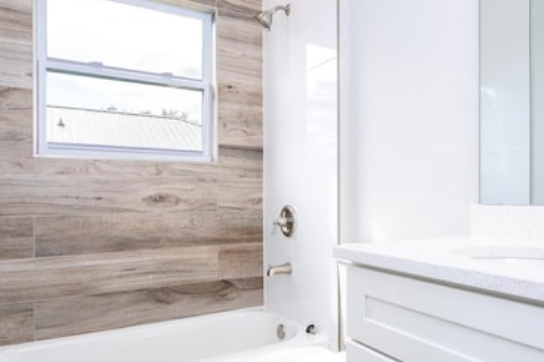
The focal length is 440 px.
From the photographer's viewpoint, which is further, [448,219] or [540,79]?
[448,219]

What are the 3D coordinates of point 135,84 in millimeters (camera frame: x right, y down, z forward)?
(-712, -508, 2449)

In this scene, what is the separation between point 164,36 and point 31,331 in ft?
5.33

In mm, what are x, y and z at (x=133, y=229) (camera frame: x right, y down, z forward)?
(-691, 254, 2320)

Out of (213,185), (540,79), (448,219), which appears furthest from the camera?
(213,185)

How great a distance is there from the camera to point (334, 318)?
194cm

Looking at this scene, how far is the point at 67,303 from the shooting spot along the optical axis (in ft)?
7.17

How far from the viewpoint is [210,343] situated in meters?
2.41

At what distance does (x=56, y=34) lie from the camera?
228 centimetres

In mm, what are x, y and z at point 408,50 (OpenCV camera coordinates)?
(520, -488, 1608)

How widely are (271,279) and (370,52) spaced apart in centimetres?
141

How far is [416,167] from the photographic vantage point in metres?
1.57

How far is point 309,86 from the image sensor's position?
2.15 meters

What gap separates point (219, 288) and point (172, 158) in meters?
0.77

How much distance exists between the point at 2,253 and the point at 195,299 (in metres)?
0.92

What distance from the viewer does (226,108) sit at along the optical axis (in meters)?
2.57

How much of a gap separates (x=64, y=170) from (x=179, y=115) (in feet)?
2.13

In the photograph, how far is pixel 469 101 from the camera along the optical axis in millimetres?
1363

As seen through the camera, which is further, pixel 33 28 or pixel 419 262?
pixel 33 28

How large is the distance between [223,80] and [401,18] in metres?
1.20

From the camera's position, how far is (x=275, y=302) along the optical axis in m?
2.49

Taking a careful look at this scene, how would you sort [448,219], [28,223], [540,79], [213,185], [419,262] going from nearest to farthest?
1. [419,262]
2. [540,79]
3. [448,219]
4. [28,223]
5. [213,185]

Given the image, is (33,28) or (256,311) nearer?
(33,28)
